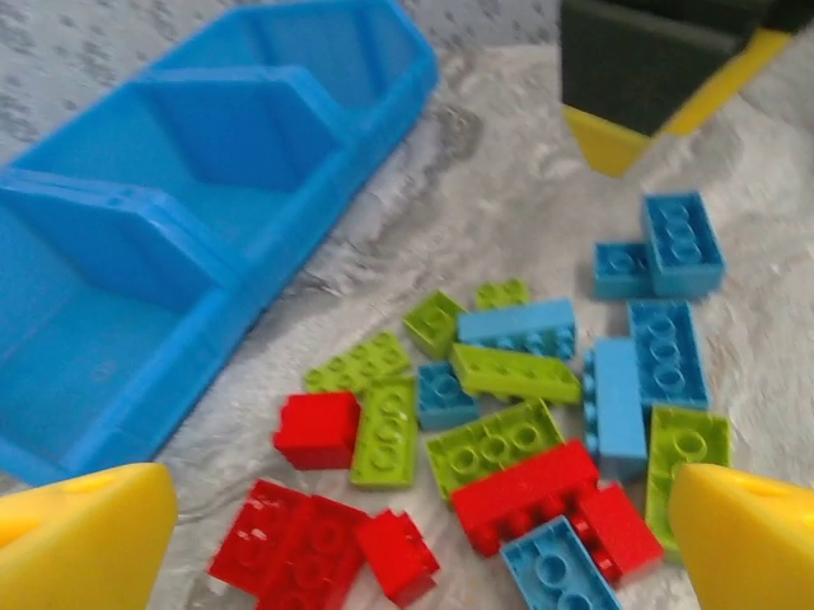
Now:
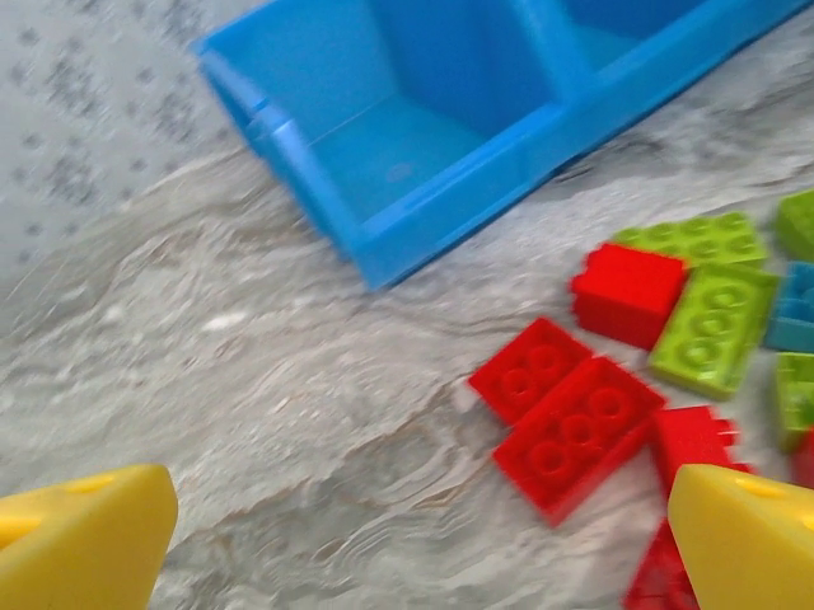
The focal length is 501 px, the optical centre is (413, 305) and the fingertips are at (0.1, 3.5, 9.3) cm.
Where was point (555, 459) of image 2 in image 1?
[297, 607]
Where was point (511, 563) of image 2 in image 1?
out of view
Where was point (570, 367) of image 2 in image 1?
[290, 517]
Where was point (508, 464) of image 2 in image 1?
out of view
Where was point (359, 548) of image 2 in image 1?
out of view
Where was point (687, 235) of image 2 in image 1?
[353, 361]
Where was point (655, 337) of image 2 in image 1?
[350, 458]
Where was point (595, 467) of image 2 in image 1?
[328, 600]
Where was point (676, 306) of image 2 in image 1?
[359, 425]
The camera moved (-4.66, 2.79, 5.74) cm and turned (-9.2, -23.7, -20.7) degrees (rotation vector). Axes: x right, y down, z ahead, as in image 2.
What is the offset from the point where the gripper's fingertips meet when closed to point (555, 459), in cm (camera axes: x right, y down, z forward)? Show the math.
In image 1: (297, 607)
Lens distortion: small
Corrected for the turn = (297, 607) rotated by (9.2, 23.7, 20.7) degrees = (429, 479)
Disparity in x = 429 - 555 = -126 px
Pixels from centre = 429 - 413 = 16 px
Depth = (focal length * move right - pixels from centre * move ahead) / disparity = (501 * (-4.66) - 16 * 5.74) / (-126) = (-2334.66 - 91.84) / (-126) = -2426.5 / (-126) = 19.3 cm
Right of the camera = (x - centre x) * depth / focal length = (555 - 413) * 19.3 / 501 = 5.5 cm
Down from the camera = (y - centre y) * depth / focal length = (459 - 305) * 19.3 / 501 = 5.9 cm
From the fingertips = (right, down, depth) - fingertips = (5.5, 5.9, 19.3) - (0.1, 3.5, 9.3) = (5.4, 2.4, 10.0) cm
Between the fingers? no
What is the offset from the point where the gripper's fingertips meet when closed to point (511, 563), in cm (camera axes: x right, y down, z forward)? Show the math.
In image 1: out of view, so can't triangulate
Depth by eye ~ 18.8 cm
Right of the camera = (x - centre x) * depth / focal length = (511 - 413) * 18.8 / 501 = 3.7 cm
Down from the camera = (y - centre y) * depth / focal length = (563 - 305) * 18.8 / 501 = 9.7 cm
From the fingertips = (right, down, depth) - fingertips = (3.7, 9.7, 18.8) - (0.1, 3.5, 9.3) = (3.6, 6.2, 9.5) cm
Between the fingers? no
